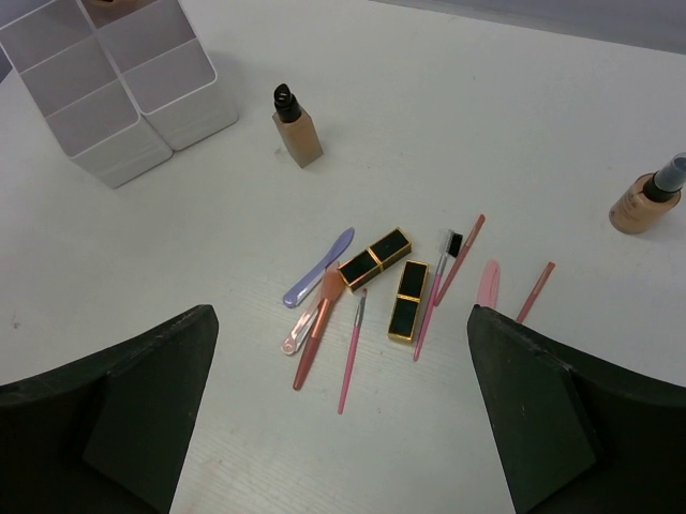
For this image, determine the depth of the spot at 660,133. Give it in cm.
42.6
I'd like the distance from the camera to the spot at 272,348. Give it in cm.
41.2
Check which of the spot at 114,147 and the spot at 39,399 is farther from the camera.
spot at 114,147
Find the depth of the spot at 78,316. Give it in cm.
46.1
